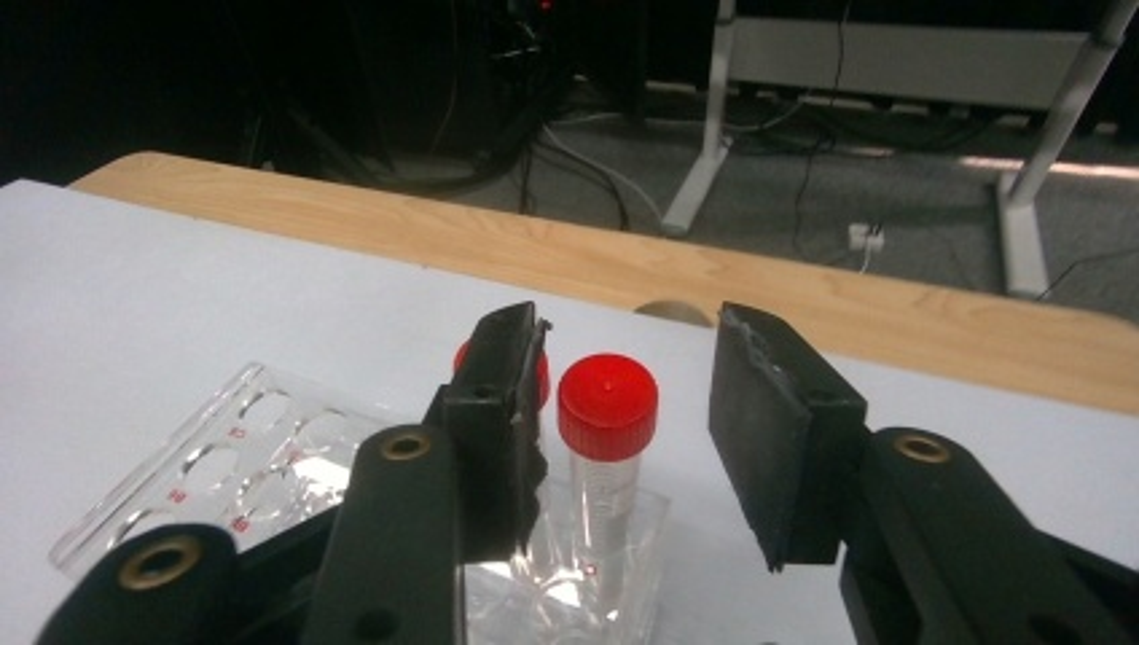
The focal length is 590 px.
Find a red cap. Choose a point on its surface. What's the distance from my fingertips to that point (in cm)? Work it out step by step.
Where the fingertips would meet: pixel (614, 355), depth ≈ 11.2 cm
Red cap: pixel (605, 388), depth ≈ 12.0 cm
Ahead = object depth - fingertip depth = 12.0 - 11.2 = 0.8 cm
Right of the fingertips ≈ -0.1 cm
Down from the fingertips ≈ 0.7 cm
Straight-line distance = √(ahead² + right² + down²) = √(0.8² + (-0.1)² + 0.7²) = 1.1 cm
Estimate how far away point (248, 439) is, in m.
0.19
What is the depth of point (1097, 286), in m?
1.22
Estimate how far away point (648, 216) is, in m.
1.52
